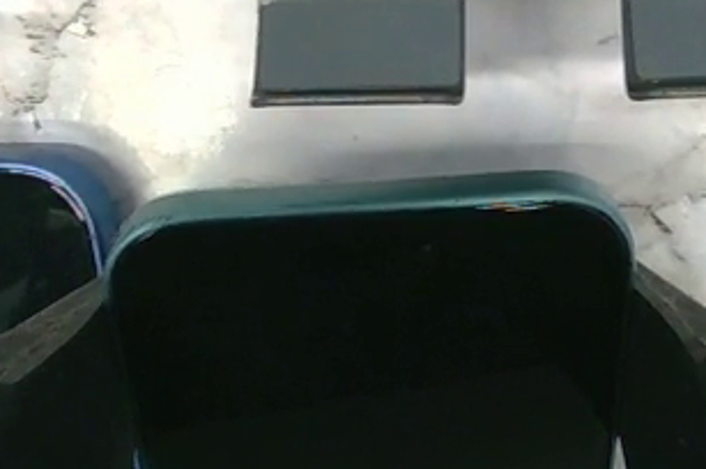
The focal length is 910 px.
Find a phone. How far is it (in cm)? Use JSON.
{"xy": [371, 366], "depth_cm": 13.1}
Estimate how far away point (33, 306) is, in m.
0.15
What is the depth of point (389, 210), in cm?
12.1
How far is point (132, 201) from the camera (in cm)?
15.7
